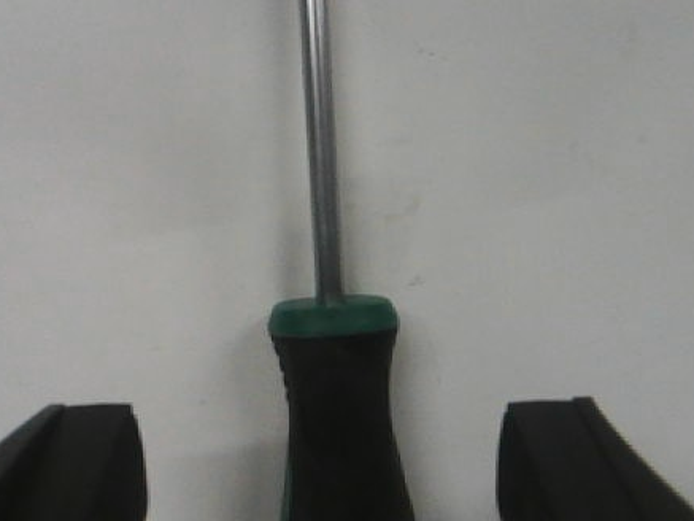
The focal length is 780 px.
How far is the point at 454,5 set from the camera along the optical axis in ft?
0.56

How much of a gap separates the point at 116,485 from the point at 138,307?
7.7cm

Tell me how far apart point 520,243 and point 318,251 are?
0.05m

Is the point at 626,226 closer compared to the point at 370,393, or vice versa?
the point at 370,393

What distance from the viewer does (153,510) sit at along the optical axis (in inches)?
6.89

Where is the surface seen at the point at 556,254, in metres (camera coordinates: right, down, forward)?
(0.047, -0.001, 0.178)

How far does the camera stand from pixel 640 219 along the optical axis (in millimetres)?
179

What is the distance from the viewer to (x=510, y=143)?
0.17 m

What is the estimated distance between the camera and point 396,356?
17.7 cm

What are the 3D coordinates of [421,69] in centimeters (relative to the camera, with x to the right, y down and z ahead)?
(1.6, -4.2, 17.2)

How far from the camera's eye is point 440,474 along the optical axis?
0.591 feet

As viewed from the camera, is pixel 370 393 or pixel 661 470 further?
pixel 661 470

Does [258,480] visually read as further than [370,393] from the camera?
Yes

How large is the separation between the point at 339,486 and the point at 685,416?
8.8cm

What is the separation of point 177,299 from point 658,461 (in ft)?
0.38

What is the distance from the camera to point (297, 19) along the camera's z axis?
0.552ft

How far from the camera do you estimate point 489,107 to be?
0.17m

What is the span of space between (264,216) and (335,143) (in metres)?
0.02

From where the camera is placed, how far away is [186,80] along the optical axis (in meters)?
0.17

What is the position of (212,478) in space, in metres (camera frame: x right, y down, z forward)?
(-0.030, 0.049, 0.176)

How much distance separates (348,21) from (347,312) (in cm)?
6.5
